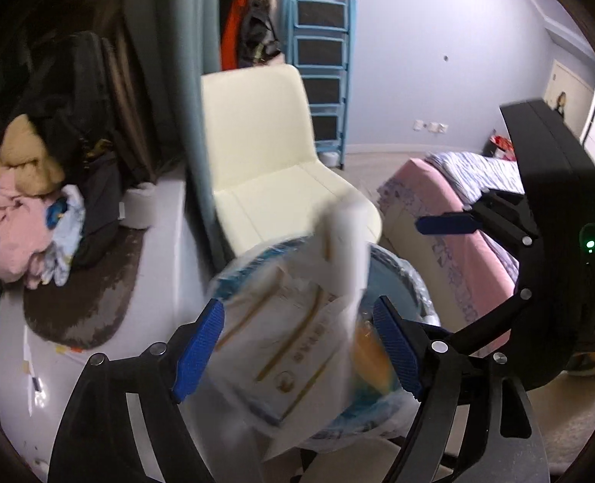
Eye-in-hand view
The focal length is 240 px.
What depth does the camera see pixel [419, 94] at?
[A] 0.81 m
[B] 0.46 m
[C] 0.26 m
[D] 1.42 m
[D]
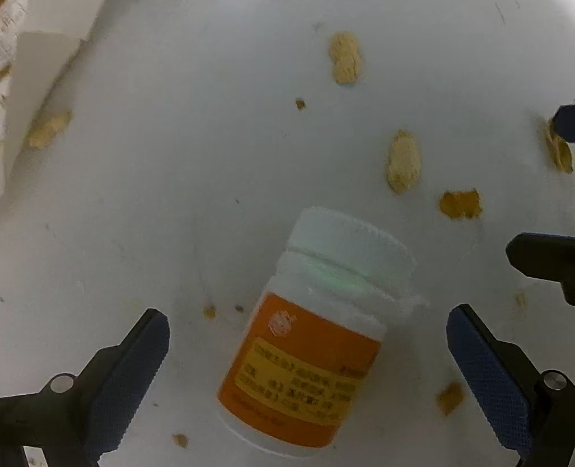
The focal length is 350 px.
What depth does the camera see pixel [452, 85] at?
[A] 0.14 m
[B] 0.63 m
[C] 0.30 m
[A]
